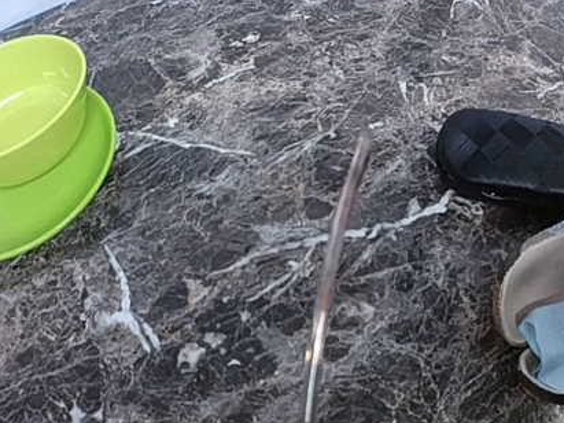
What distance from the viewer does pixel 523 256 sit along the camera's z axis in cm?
20.7

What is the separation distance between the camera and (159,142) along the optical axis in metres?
0.30

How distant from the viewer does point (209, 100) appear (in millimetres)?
325

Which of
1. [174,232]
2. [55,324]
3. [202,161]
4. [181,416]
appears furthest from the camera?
[202,161]

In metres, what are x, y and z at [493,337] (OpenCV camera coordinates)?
(0.115, 0.068, 0.233)

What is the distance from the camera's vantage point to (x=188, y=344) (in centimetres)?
22.8

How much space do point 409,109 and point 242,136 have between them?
0.402 feet

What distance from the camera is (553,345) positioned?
0.694ft

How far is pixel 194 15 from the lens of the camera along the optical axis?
387mm

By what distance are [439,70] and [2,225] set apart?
0.34m

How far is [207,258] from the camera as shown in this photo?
0.840ft

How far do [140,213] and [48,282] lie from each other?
0.07 metres

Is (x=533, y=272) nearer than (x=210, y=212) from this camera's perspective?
Yes

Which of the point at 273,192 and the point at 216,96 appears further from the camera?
the point at 216,96

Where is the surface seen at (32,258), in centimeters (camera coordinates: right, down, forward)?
(-14.8, 2.7, 25.1)

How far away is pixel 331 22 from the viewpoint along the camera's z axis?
38.5 cm

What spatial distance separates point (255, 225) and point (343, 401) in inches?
4.29

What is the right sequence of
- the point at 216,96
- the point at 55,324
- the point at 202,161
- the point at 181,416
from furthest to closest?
the point at 216,96 > the point at 202,161 > the point at 55,324 > the point at 181,416

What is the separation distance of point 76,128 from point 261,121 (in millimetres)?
122

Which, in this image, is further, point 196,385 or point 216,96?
point 216,96

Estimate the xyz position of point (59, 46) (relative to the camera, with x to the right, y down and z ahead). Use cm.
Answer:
(-14.9, -11.1, 27.9)

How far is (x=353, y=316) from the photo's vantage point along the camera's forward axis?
0.24 metres

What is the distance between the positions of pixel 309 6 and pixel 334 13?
0.078ft
